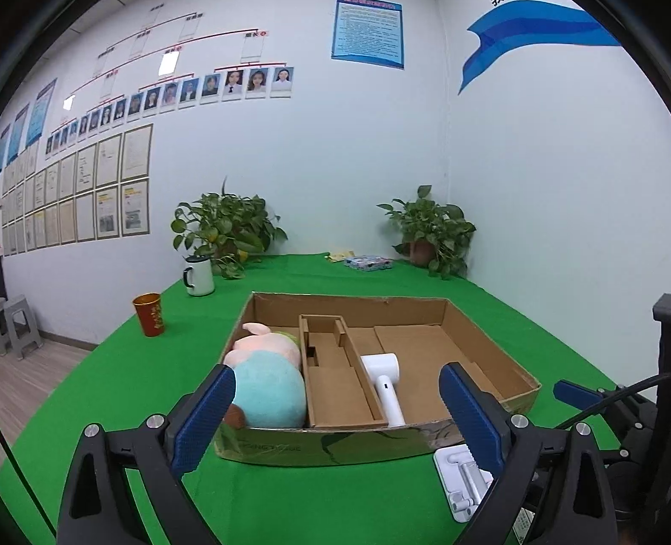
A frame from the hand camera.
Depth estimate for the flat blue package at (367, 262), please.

108.6 centimetres

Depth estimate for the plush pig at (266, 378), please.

24.5 centimetres

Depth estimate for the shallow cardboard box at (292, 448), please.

21.9 centimetres

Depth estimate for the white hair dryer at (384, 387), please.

32.3 centimetres

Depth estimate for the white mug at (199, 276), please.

69.4 centimetres

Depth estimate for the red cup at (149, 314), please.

45.2 centimetres

